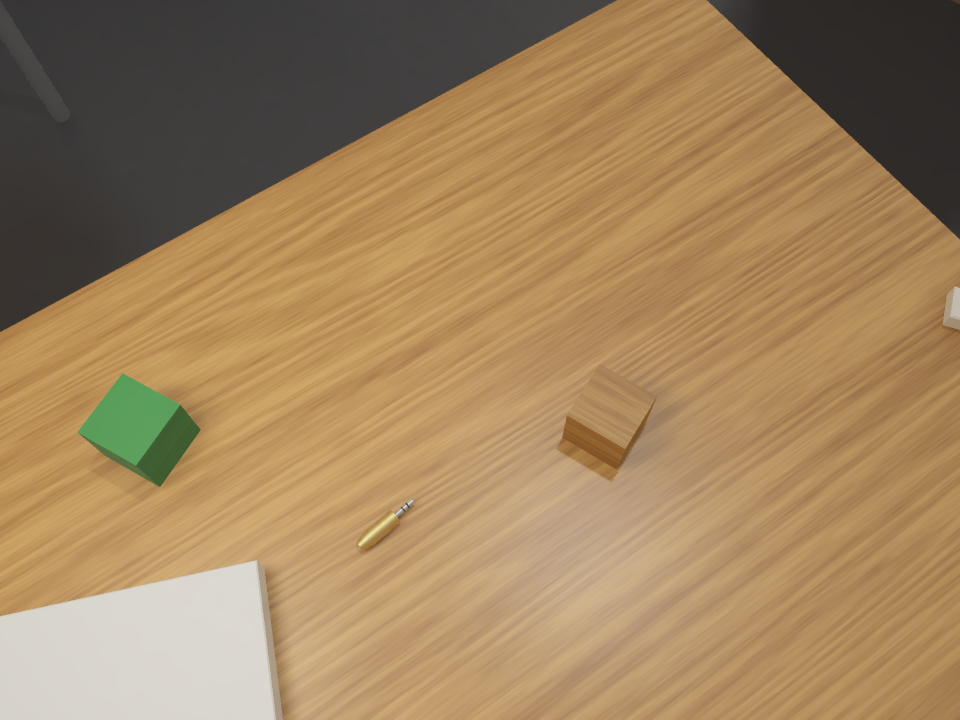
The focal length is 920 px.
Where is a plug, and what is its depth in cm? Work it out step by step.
Position in the image: (382, 526)
Endpoints: (359, 546), (413, 500)
Size in the image = √((413 - 359)² + (546 - 500)²) = 71 px
Real size ≈ 4.1 cm
Distance from the camera = focal length × real size / size in the image = 920 × 4.1 / 71 = 53.1 cm
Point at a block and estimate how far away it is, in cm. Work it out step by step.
Position in the image: (608, 416)
Endpoints: (586, 451), (628, 381)
Size in the image = √((628 - 586)² + (451 - 381)²) = 82 px
Real size ≈ 5.0 cm
Distance from the camera = focal length × real size / size in the image = 920 × 5.0 / 82 = 56.1 cm
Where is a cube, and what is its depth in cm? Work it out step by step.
Position in the image: (140, 429)
Endpoints: (101, 401), (180, 457)
Size in the image = √((180 - 101)² + (457 - 401)²) = 97 px
Real size ≈ 5.6 cm
Distance from the camera = focal length × real size / size in the image = 920 × 5.6 / 97 = 53.1 cm
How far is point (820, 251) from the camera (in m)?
0.623
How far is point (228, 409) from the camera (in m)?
0.579
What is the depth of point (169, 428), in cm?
53.7
